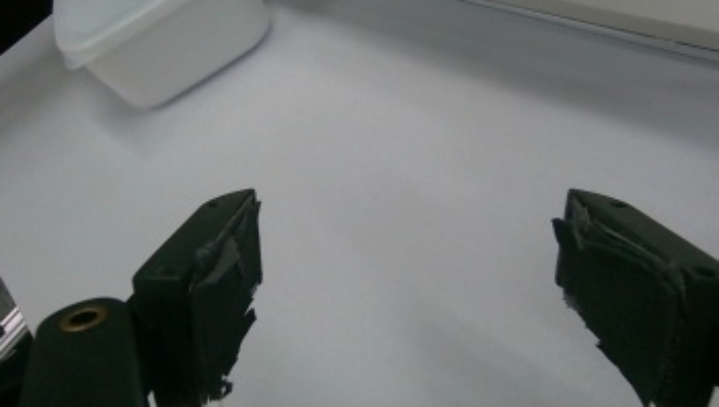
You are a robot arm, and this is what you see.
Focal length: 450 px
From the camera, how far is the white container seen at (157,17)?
about 10.6 in
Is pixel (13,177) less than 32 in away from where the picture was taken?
yes
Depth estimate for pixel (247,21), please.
about 11.7 in
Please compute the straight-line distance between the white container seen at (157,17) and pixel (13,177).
about 6.6 in
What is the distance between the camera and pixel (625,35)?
about 8.2 in
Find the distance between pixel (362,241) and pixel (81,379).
about 6.2 in
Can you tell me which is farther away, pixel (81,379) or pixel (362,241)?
pixel (362,241)
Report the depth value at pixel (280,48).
about 11.8 in
